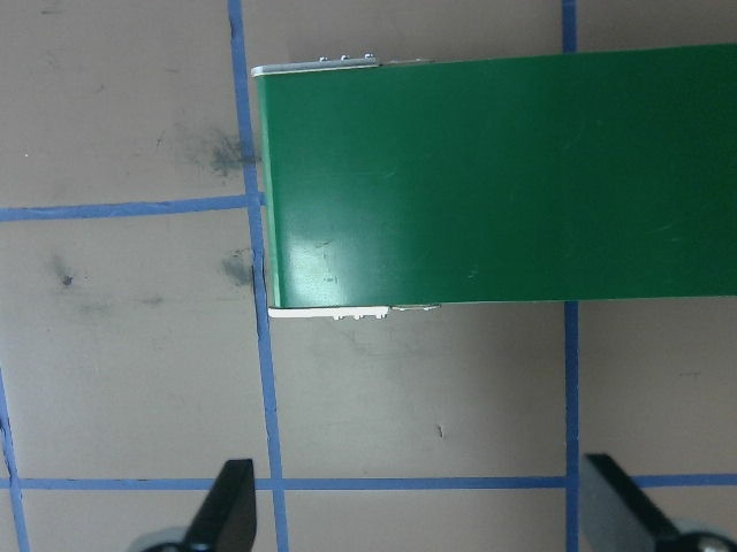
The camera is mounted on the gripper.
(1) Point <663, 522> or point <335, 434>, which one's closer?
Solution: point <663, 522>
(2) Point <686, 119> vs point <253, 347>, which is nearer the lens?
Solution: point <686, 119>
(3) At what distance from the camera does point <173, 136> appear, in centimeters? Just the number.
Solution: 41.6
